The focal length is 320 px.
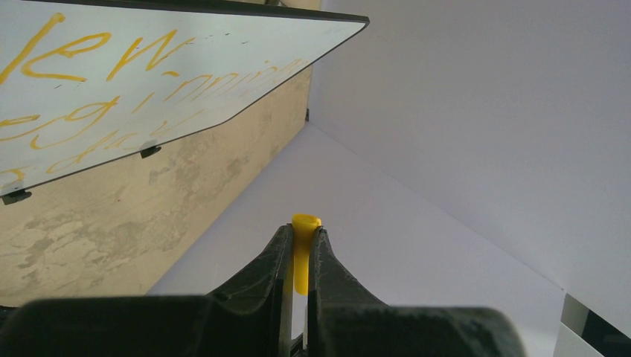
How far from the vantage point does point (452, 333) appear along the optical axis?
0.105 ft

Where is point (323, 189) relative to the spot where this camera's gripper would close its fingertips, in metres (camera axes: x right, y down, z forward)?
(0.016, 0.000, 0.815)

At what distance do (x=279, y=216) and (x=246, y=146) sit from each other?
0.249 meters

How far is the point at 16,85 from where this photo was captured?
5.71 inches

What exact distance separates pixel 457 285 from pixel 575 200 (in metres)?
0.369

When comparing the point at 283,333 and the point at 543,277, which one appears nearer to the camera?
the point at 283,333

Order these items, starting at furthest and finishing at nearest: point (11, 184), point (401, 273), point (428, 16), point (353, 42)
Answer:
point (401, 273) > point (353, 42) > point (428, 16) > point (11, 184)

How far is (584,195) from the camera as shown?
64.6 cm

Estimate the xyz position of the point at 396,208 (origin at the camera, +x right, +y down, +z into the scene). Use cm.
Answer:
(22.8, 8.2, 96.6)

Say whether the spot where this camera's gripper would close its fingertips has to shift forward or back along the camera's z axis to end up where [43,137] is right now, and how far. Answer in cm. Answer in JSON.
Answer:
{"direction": "forward", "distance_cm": 6.8}

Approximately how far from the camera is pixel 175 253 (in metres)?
0.778

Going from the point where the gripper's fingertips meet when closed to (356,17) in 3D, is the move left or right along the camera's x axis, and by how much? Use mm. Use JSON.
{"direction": "right", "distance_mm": 46}

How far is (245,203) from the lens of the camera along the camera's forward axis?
0.909m

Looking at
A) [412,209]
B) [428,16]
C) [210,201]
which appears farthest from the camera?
[412,209]

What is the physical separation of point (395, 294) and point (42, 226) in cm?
76.0

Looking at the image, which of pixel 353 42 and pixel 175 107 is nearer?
pixel 175 107

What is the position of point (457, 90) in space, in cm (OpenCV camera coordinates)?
(27.7, -18.3, 64.1)

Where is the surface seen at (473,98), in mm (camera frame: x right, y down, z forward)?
(305, -165, 633)

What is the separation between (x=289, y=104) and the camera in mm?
824

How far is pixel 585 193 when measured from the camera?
2.108 ft

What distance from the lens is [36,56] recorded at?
5.19 inches

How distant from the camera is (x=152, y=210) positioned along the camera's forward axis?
0.576 metres

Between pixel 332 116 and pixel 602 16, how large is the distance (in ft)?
2.057

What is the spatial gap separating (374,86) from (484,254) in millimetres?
592

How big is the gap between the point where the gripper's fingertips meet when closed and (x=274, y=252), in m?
0.041

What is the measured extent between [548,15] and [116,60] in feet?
1.843

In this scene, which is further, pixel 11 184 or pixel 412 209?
pixel 412 209
